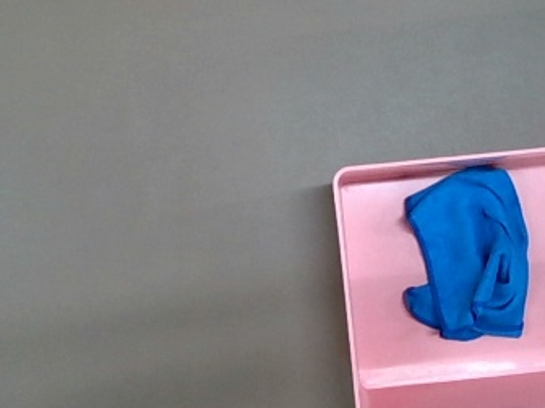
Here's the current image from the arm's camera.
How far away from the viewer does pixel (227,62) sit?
64.6 cm

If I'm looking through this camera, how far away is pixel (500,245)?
58.9 cm

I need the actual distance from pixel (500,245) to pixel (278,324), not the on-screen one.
23.7 cm

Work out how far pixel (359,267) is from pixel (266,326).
11.4 cm

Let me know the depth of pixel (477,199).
60.1 cm

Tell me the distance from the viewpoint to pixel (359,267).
64.1 cm

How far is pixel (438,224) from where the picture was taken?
61.1 cm

